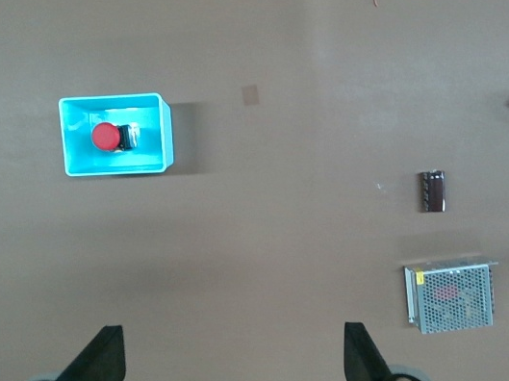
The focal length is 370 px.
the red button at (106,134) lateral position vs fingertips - 20.0cm left
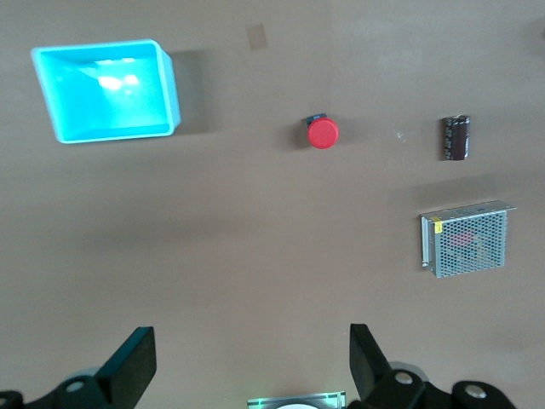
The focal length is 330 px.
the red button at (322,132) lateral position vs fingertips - 6.9cm right
